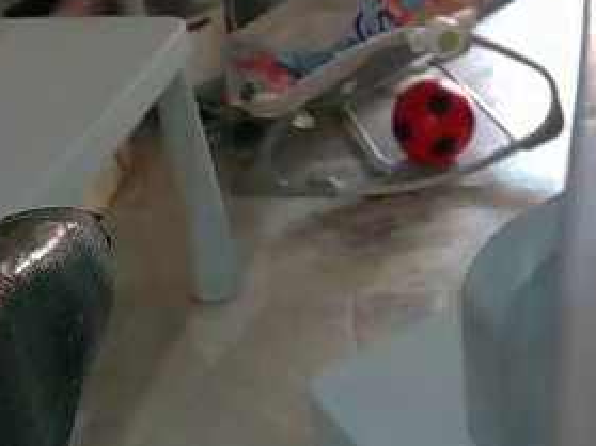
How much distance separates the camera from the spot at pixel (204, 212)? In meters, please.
1.256 meters

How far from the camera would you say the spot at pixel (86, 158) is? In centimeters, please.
91.3 centimeters

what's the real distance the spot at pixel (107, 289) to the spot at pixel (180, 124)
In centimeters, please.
109.0 centimeters

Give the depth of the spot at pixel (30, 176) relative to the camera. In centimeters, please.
85.8 centimeters

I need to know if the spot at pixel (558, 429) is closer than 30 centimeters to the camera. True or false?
True

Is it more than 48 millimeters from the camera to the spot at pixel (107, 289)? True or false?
True

